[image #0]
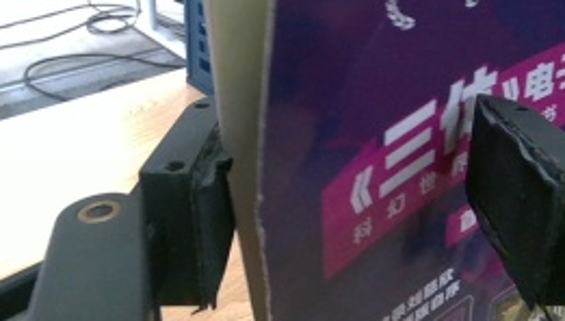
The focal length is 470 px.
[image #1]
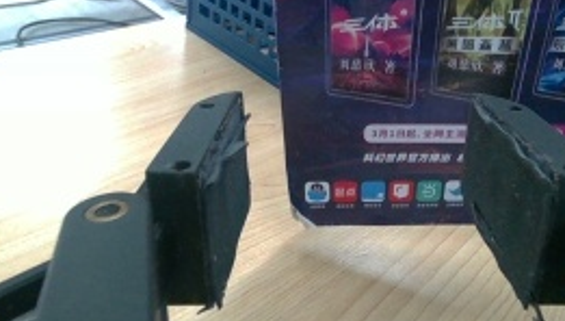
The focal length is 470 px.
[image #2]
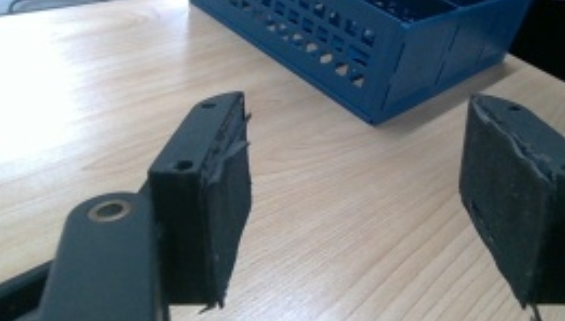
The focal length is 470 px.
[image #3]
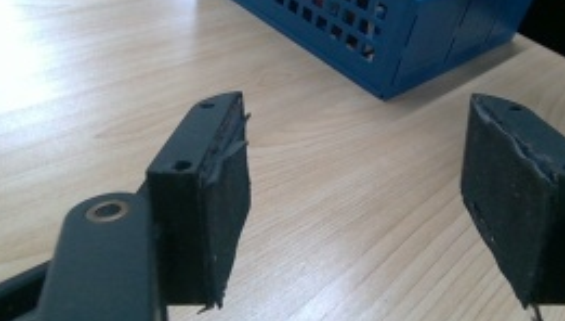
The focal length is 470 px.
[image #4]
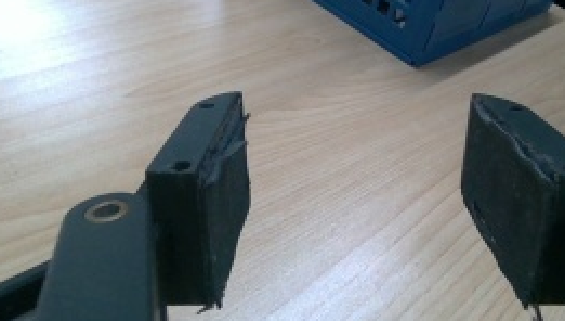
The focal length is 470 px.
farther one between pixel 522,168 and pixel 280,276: Pixel 280,276.
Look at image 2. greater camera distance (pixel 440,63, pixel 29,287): Pixel 440,63.
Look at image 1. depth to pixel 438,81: 212 millimeters.
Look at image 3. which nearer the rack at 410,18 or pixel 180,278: Pixel 180,278.
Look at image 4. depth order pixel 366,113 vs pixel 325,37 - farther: Pixel 325,37.
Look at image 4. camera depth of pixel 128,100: 285 millimeters.
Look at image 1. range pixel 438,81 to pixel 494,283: 143 millimeters.
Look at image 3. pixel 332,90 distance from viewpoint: 373 millimeters.
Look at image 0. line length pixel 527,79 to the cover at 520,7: 19 millimeters.
